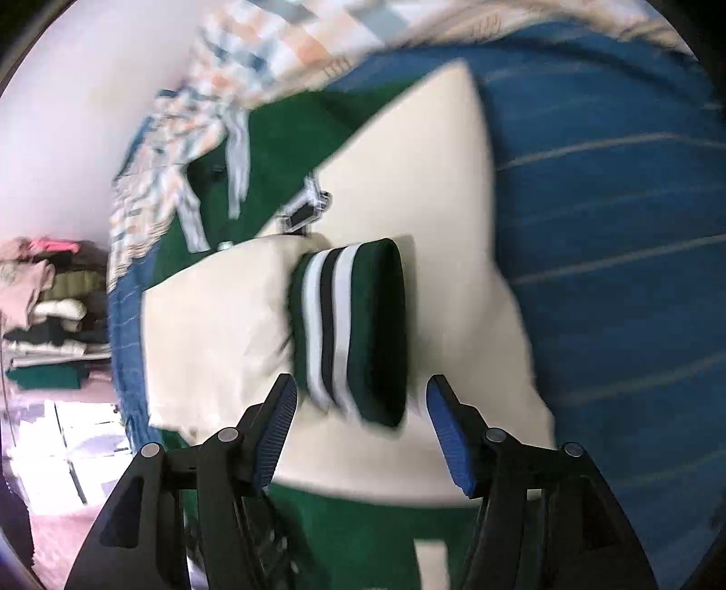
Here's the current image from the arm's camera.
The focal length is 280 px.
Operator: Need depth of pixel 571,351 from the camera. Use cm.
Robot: 10.9 cm.
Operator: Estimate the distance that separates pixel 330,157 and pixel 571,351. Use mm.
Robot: 196 mm.
